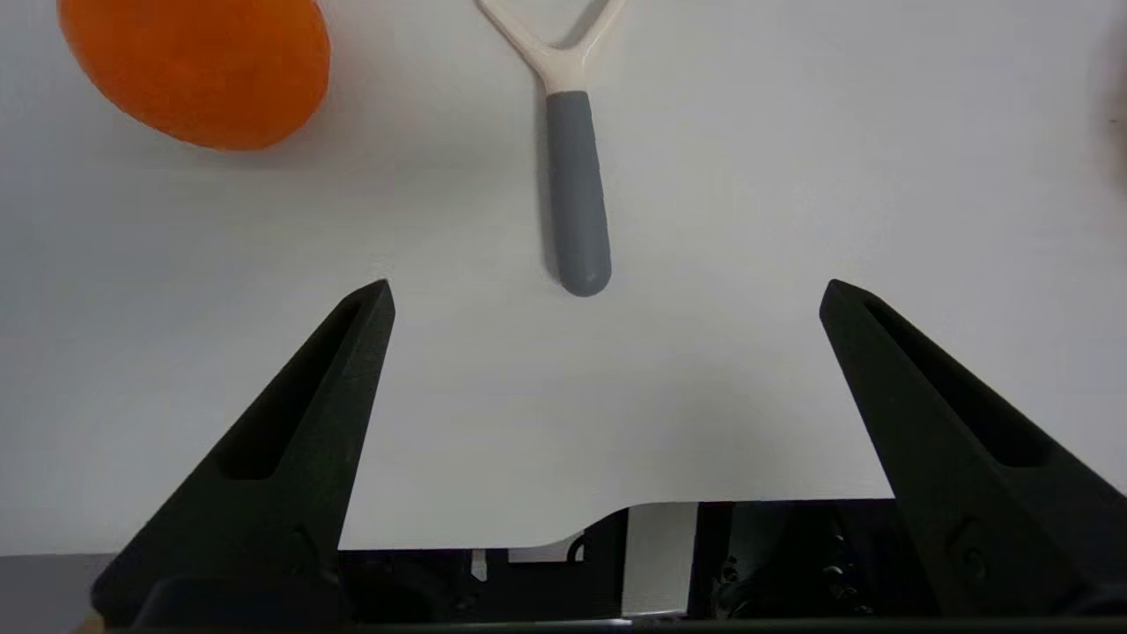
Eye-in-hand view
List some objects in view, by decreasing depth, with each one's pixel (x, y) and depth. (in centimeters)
1. gray handled peeler: [578, 212]; 23.9 cm
2. orange fruit: [237, 75]; 17.7 cm

